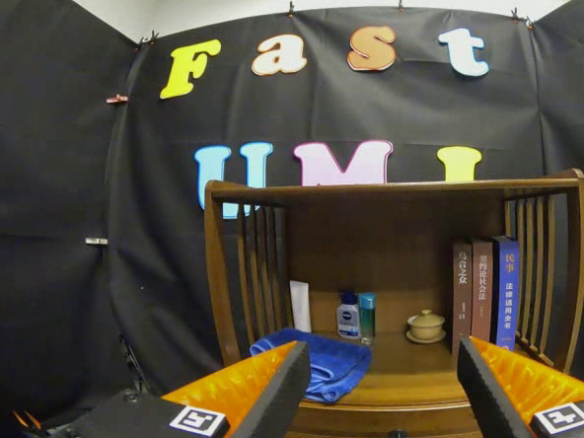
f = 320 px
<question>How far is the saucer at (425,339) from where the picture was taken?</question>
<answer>60.1cm</answer>
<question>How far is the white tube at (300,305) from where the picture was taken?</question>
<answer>70.1cm</answer>
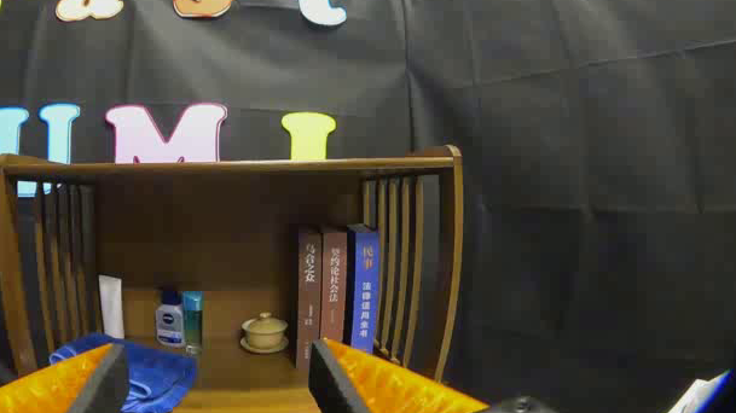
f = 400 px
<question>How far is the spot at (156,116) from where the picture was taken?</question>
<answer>91.8cm</answer>
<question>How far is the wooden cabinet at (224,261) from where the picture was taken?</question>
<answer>70.4cm</answer>
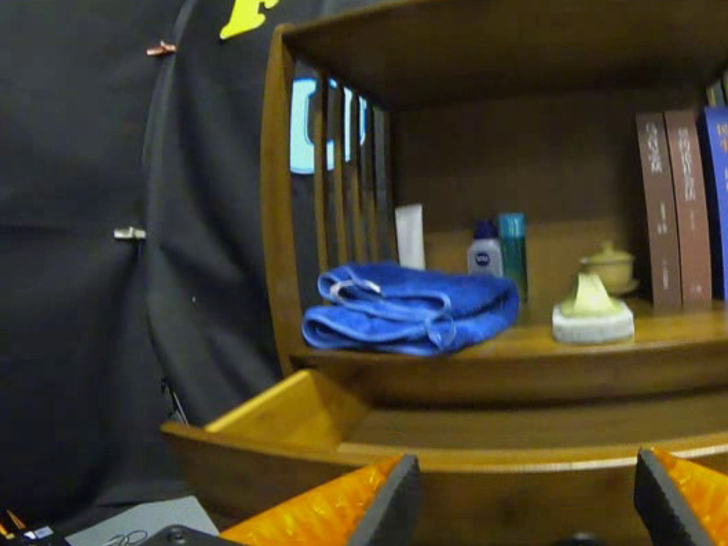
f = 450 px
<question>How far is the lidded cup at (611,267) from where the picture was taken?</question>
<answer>51.7cm</answer>
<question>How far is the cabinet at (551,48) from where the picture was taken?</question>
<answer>44.4cm</answer>
